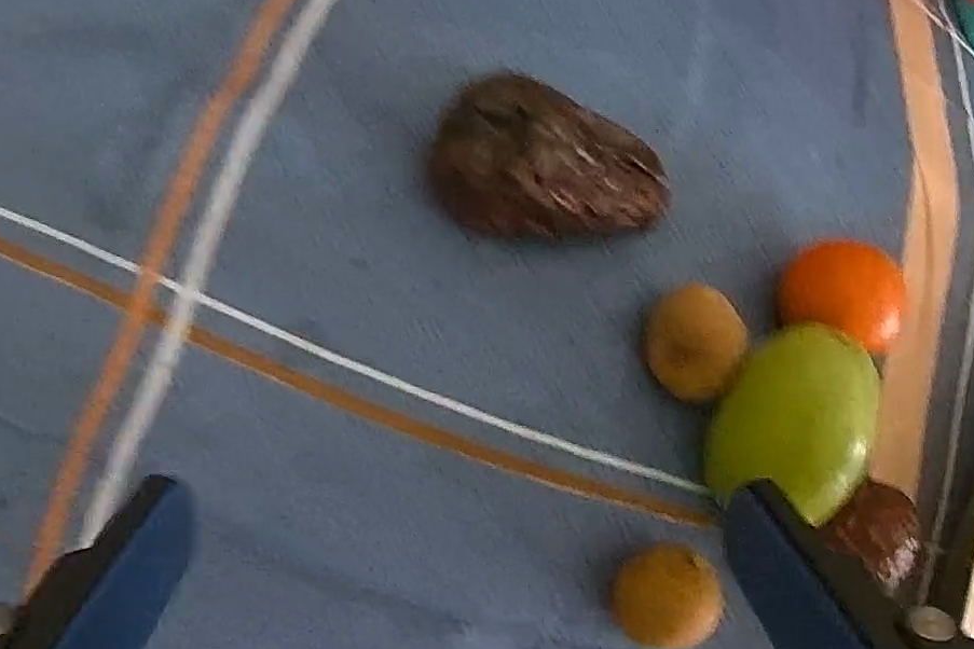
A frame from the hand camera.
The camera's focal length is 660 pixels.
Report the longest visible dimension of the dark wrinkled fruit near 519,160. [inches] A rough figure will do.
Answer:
I make the dark wrinkled fruit near 519,160 about 2in.
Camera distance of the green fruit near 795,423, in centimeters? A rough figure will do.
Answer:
The camera is 12cm from the green fruit near 795,423.
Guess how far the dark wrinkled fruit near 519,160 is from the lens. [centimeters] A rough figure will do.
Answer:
Roughly 13cm from the viewpoint.
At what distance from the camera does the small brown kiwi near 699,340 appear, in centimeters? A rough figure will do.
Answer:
Looks like 14cm.
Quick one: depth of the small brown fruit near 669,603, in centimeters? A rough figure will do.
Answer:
Roughly 12cm from the viewpoint.
